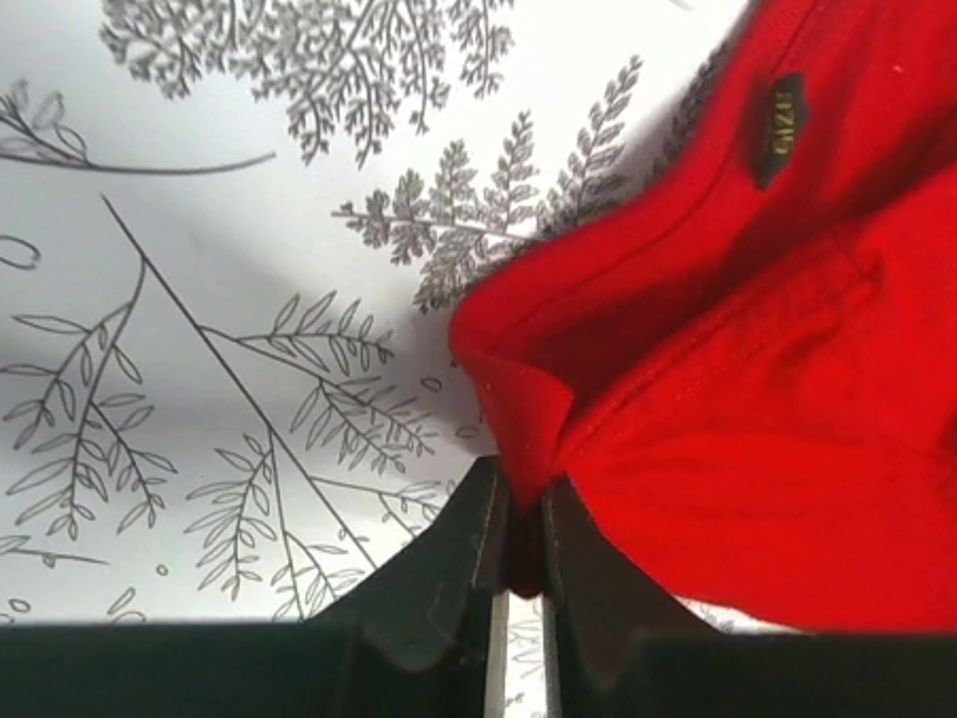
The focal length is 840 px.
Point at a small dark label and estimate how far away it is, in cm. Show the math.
Location: (786, 122)
Opposite edges: (773, 177), (795, 73)
Size in pixels = sqrt((795 - 773)**2 + (177 - 73)**2) = 106 px
Physical size ~ 1.8 cm
Depth = focal length * physical size / size in pixels = 840 * 1.8 / 106 = 14.3 cm
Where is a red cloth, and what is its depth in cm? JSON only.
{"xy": [898, 387], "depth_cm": 21.5}
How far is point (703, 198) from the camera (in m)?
0.153
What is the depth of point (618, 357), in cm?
16.4
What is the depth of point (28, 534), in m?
0.132
